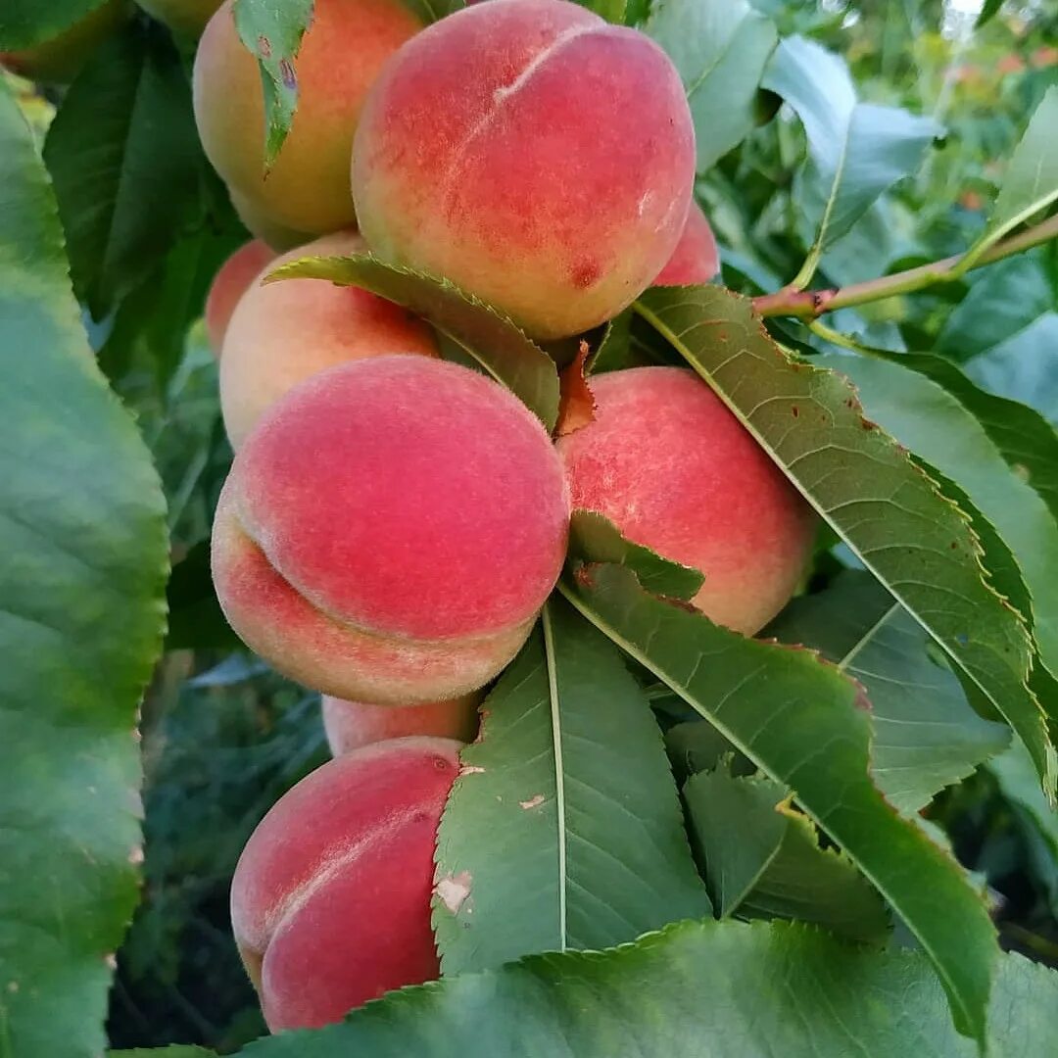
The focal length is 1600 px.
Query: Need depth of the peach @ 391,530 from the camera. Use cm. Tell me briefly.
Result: The camera sees the peach @ 391,530 at a depth of 30.4 cm.
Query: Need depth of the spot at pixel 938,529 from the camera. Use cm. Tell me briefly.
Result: The camera sees the spot at pixel 938,529 at a depth of 31.5 cm.
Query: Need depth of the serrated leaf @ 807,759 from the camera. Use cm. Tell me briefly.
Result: The camera sees the serrated leaf @ 807,759 at a depth of 29.4 cm.
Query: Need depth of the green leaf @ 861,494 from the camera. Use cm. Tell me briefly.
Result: The camera sees the green leaf @ 861,494 at a depth of 32.6 cm.
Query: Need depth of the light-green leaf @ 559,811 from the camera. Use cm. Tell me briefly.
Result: The camera sees the light-green leaf @ 559,811 at a depth of 32.4 cm.
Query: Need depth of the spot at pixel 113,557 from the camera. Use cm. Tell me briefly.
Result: The camera sees the spot at pixel 113,557 at a depth of 27.4 cm.
